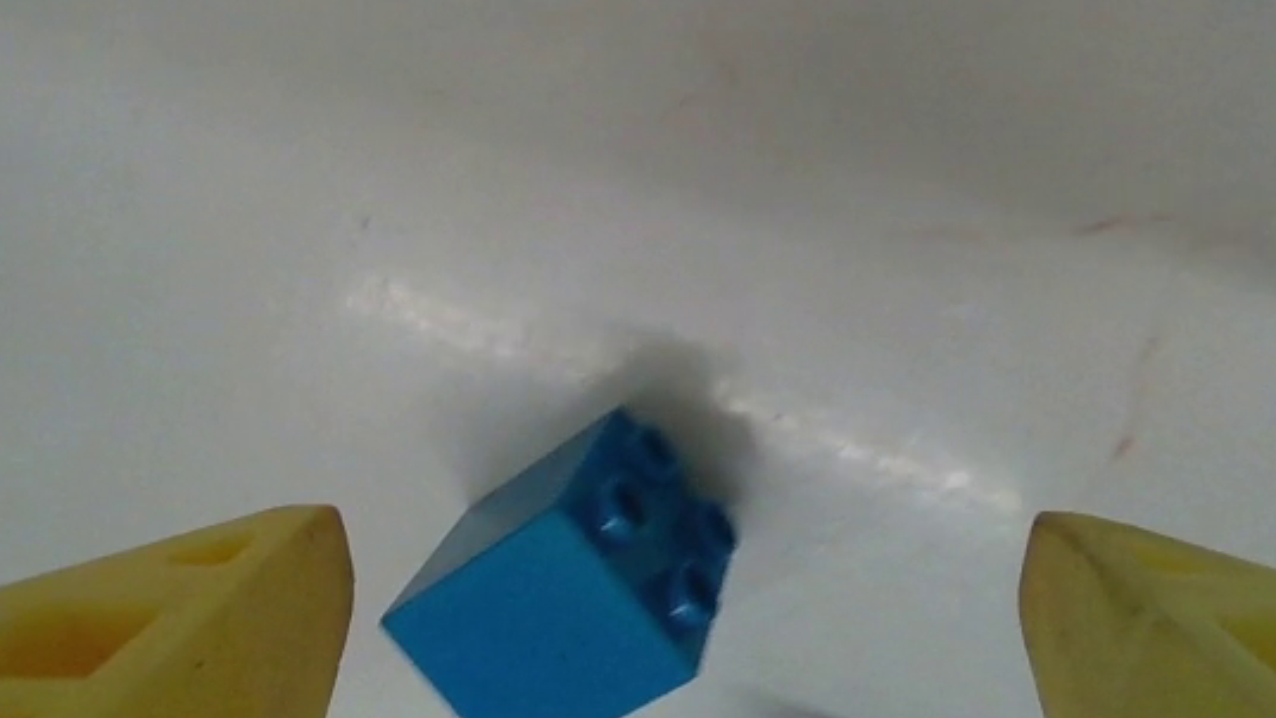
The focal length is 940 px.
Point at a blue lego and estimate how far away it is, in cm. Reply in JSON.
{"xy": [561, 607], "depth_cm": 13.1}
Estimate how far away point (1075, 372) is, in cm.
13.7
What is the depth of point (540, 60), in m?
0.143
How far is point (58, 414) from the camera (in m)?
0.184
